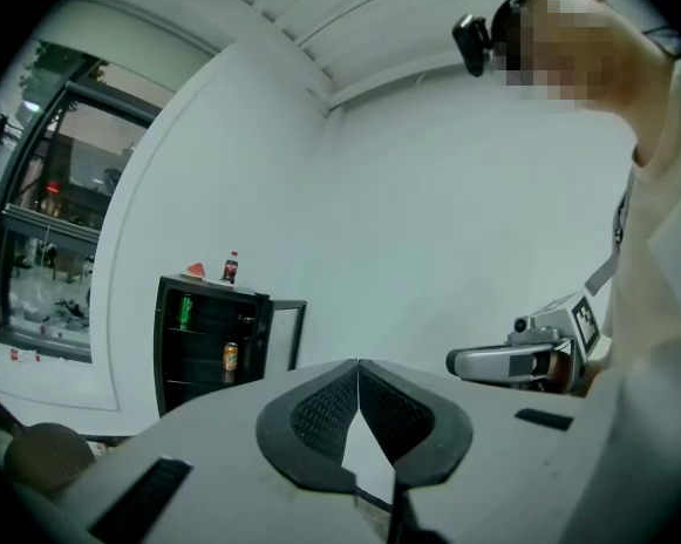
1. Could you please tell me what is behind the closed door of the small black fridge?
The fridge door is actually open.
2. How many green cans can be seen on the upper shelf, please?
One
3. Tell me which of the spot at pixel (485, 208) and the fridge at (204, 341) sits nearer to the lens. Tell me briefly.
That would be the spot at pixel (485, 208).
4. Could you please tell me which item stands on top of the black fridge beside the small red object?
Bottle
